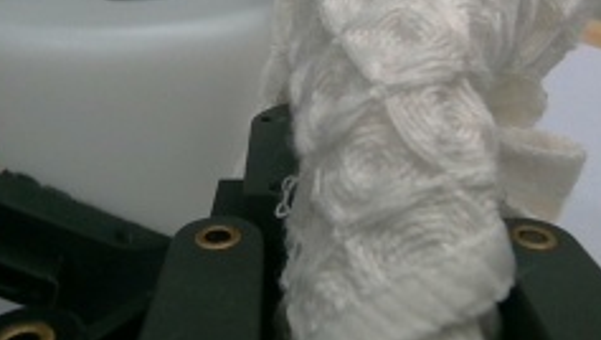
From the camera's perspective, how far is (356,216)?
63 mm

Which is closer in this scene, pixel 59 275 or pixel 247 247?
pixel 247 247

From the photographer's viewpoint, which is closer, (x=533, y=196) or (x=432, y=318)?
(x=432, y=318)

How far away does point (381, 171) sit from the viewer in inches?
2.49

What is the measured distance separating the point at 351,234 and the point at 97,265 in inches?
2.39

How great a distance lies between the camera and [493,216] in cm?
6.3

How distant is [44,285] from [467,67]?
83mm

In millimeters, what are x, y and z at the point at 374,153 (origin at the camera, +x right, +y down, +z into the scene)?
(8, -2, 64)

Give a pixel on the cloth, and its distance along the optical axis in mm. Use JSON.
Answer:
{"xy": [422, 133], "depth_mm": 62}

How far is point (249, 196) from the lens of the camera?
0.087 meters

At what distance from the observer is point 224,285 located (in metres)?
0.068

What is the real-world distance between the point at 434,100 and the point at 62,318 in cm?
4.9

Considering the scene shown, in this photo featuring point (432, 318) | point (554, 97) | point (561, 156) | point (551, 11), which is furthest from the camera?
point (554, 97)

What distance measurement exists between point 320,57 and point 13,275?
71mm

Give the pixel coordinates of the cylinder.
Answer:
(115, 85)

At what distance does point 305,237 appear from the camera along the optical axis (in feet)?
0.231

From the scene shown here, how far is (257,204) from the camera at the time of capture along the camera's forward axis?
0.286 feet

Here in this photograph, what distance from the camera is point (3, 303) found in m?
0.237

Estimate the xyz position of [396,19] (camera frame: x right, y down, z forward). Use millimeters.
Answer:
(12, -19, 66)
